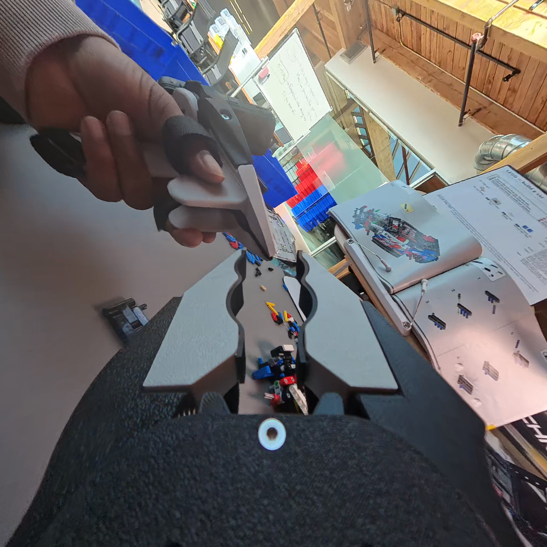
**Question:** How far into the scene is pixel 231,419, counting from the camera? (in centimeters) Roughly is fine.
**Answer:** I'd estimate 5 cm.

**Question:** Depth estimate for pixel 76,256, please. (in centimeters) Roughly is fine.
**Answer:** I'd estimate 18 cm.

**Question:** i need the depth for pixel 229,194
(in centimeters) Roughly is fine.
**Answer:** Around 15 cm.

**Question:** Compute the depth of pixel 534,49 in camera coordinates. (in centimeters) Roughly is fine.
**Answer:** That's 223 cm.

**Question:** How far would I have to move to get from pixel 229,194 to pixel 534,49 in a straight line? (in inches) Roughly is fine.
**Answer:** Around 155 in.

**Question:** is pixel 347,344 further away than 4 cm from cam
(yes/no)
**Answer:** Yes

